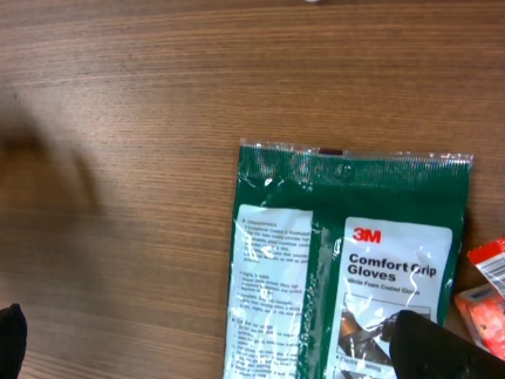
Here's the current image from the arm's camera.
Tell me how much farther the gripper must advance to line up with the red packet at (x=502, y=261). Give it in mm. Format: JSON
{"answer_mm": 96}
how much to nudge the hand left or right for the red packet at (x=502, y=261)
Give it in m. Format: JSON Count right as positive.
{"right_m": 0.156}
